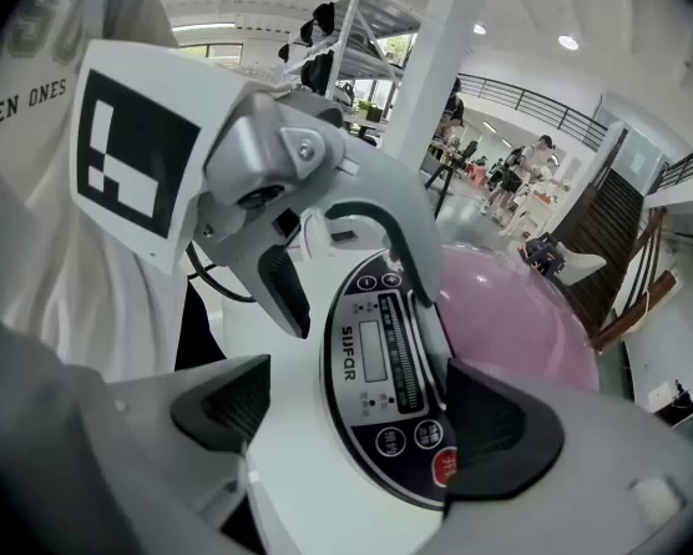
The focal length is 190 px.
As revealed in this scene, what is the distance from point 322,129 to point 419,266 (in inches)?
3.71

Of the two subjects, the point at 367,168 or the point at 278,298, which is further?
the point at 278,298

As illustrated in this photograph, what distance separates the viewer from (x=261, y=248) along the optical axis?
0.116m

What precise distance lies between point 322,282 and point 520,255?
1.144 m

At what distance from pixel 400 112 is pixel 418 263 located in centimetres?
131.7

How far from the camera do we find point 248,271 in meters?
0.125

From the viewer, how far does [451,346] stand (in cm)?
10.6

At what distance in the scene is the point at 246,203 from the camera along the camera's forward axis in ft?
0.260

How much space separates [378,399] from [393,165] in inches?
5.05

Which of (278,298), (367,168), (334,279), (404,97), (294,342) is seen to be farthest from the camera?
(404,97)

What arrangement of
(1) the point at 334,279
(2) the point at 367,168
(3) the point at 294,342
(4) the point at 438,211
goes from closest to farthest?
(2) the point at 367,168, (3) the point at 294,342, (1) the point at 334,279, (4) the point at 438,211

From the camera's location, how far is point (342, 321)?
13.0cm

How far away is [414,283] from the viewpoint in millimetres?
123

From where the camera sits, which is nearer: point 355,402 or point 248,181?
point 248,181

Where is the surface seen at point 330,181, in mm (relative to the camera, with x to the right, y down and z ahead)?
(-9, -51, 93)

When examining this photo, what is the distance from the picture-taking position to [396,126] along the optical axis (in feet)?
3.155

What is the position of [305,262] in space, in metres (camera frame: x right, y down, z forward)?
(-0.095, -0.035, 0.433)

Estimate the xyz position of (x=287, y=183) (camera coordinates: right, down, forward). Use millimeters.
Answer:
(-27, -42, 77)

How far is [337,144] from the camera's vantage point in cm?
7.9

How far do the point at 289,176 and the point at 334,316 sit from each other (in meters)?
0.095

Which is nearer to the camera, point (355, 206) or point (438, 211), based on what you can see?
point (355, 206)

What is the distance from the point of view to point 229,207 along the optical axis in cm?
8.8

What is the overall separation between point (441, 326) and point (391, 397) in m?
0.057
